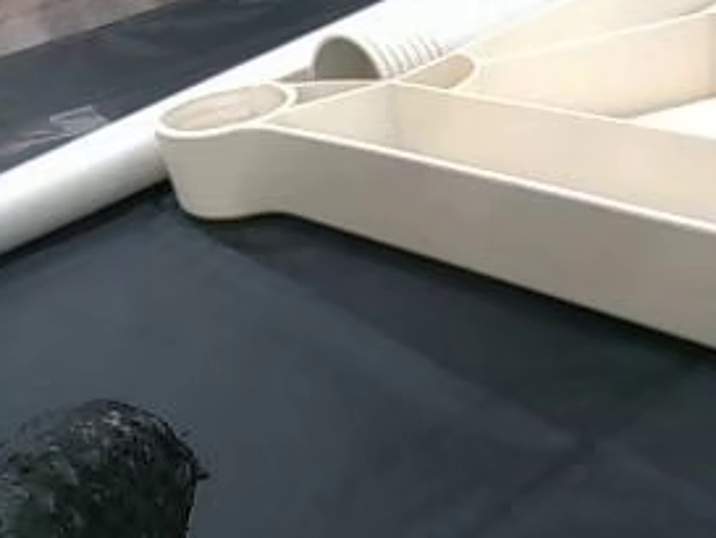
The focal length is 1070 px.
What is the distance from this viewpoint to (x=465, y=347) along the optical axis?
30.3 cm

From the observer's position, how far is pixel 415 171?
1.118 ft

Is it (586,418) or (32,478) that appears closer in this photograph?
(32,478)

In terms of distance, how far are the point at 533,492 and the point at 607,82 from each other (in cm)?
22.1

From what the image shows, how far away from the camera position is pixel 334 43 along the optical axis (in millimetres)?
432

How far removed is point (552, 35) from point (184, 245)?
0.174 m

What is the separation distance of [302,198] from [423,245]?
0.195ft

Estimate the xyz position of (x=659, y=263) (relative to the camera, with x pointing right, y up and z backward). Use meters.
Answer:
(0.081, 0.001, -0.283)

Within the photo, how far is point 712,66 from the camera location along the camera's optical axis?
42.1cm

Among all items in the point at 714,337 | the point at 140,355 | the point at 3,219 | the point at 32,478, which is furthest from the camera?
the point at 3,219

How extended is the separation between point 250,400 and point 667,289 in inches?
4.68

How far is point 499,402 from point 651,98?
7.61 inches

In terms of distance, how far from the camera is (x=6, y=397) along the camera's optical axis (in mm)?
326

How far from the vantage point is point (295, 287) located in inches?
13.97

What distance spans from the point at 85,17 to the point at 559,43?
2.888 feet

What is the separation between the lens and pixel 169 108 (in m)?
0.428

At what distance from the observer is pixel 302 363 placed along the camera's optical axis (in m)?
0.312

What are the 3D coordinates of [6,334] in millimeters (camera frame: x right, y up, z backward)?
(-116, -22, -363)

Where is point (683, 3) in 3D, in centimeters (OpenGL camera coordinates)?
(14.9, 12.1, -48.4)

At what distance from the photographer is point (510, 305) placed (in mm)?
319

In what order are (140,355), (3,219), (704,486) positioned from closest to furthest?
(704,486)
(140,355)
(3,219)

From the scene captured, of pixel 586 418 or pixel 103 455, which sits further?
pixel 586 418

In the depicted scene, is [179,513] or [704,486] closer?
[179,513]
